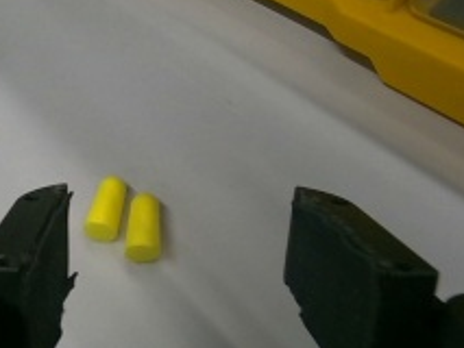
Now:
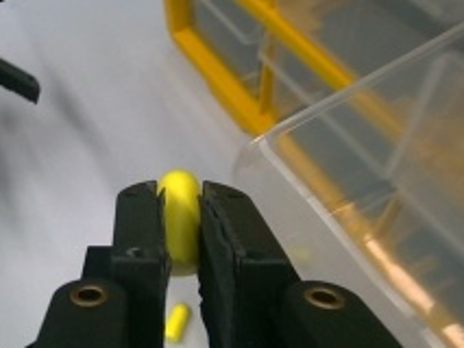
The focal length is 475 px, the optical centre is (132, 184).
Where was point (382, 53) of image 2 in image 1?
out of view
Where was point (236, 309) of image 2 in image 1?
on the gripper
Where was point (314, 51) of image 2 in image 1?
out of view
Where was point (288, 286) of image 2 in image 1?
on the gripper
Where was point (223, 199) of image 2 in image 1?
on the gripper
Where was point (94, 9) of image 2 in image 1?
out of view
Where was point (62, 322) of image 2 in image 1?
on the gripper
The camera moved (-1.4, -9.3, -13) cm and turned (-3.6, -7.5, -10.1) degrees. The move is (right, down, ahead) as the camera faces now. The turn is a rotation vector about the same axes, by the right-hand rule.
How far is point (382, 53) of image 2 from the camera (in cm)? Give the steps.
In image 1: out of view, so can't triangulate
Estimated depth ≈ 21.4 cm
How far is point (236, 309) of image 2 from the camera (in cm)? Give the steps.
In image 1: it moves with the camera, so can't triangulate
Estimated depth ≈ 7.3 cm
